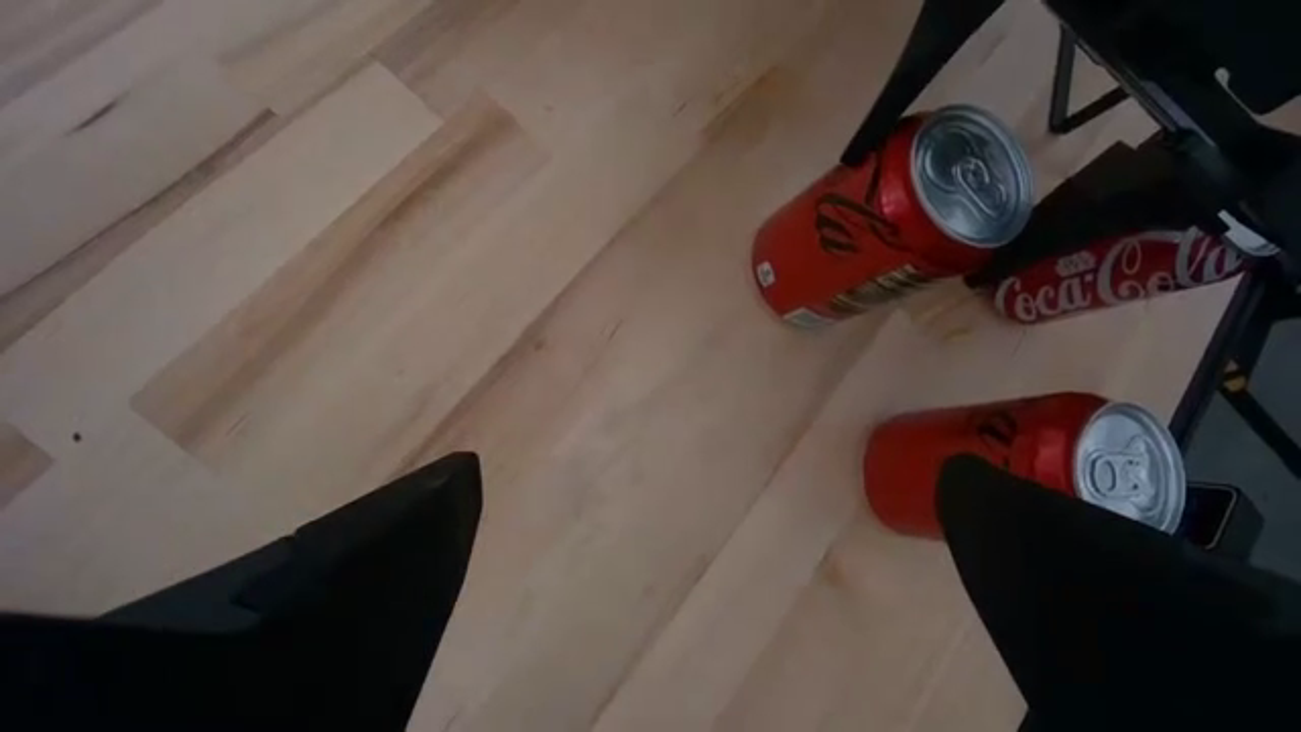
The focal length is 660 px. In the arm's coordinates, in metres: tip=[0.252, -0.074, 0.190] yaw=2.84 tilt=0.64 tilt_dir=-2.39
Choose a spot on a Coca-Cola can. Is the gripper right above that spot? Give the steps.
Coca-Cola can: pixel (1145, 265)
Going straight down, the gripper lands at: (522, 497)
Error right in the image ~ 0.259 m
Error up in the image ~ 0.104 m
Image right, in the arm's axes = (cos(yaw), sin(yaw)) = (cos(2.84), sin(2.84)) = (-0.955, 0.297)
Image up, in the arm's axes = (-sin(yaw), cos(yaw)) = (-0.297, -0.955)
Move = error right * image right + error up * image up = 0.259 * (-0.955, 0.297) + 0.104 * (-0.297, -0.955) = (-0.278, -0.022) m
Target = tip + move = (0.252, -0.074) + (-0.278, -0.022) = (-0.026, -0.096) m
Length of the move = sqrt((-0.278)**2 + (-0.022)**2) = 0.279 m
Lined up (within 0.02 m)? 0.279 >= 0.02, so no
